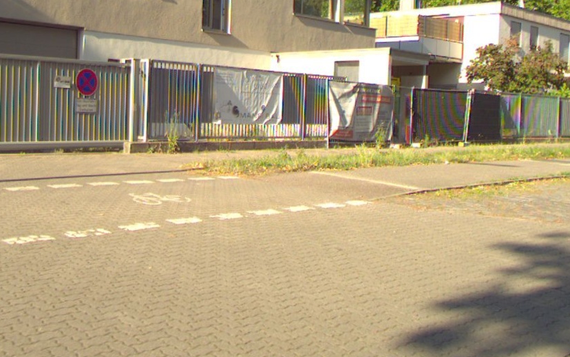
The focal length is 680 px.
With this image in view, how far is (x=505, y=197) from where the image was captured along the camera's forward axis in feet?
39.3

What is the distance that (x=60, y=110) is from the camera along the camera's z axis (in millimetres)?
14209

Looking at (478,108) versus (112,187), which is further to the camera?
(478,108)

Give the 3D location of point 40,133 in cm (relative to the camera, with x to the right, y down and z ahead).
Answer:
(-517, -89, 1388)

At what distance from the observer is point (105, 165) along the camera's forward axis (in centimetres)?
1212

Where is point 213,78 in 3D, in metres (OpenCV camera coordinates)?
(-1.80, -2.40, 17.00)

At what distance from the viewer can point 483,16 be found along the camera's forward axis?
41.3 meters

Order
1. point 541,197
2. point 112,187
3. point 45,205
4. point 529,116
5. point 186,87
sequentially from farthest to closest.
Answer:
point 529,116 > point 186,87 > point 541,197 > point 112,187 > point 45,205

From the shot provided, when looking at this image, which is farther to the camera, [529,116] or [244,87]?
[529,116]

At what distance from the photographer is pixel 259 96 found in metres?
18.4

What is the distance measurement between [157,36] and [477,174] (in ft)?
37.2

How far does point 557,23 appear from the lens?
4630 centimetres

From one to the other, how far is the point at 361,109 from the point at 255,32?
225 inches

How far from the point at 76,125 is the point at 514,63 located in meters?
28.5

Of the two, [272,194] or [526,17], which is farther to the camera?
[526,17]

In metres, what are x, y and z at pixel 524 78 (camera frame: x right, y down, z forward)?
(12.00, -4.99, 37.76)

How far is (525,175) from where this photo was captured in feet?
50.0

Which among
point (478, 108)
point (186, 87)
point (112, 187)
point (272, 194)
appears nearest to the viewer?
point (112, 187)

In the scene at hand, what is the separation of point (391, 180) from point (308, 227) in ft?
15.4

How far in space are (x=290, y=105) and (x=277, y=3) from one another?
7.79 meters

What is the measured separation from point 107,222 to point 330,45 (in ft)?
73.5

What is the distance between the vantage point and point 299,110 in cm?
1978

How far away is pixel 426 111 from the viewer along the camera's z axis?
24.8 meters
